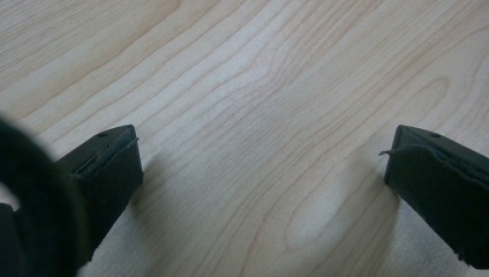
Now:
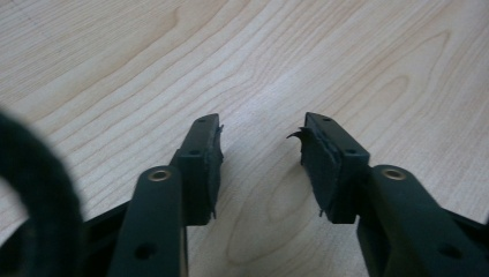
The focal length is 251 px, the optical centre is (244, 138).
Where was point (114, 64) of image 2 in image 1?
[107, 52]
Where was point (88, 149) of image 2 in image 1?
hidden
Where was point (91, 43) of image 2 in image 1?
[80, 25]
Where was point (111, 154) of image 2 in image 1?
hidden
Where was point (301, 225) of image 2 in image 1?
[324, 256]
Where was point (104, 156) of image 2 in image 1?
hidden
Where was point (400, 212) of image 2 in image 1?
on the gripper
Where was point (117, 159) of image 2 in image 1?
hidden
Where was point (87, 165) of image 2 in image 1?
hidden
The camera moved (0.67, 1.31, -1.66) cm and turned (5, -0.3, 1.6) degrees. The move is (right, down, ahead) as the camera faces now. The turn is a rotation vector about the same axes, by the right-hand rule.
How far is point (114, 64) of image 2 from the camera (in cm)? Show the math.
Same point in image 1: (107, 52)
Lens distortion: small
With the camera's turn undone = (107, 52) rotated by (-5, 0.3, -1.6) degrees = (110, 80)
Disparity in y = 80 - 64 = 16 px
Pixels from centre = 80 - 138 = -58 px
Depth = (focal length × move down - pixels from centre × move ahead) / disparity = (251 × 1.31 - (-58) × (-1.66)) / 16 = (328.81 - 96.28) / 16 = 232.53 / 16 = 14.5 cm
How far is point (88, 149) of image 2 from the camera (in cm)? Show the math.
Same point in image 1: hidden, so can't triangulate
Estimated depth ≈ 11.6 cm
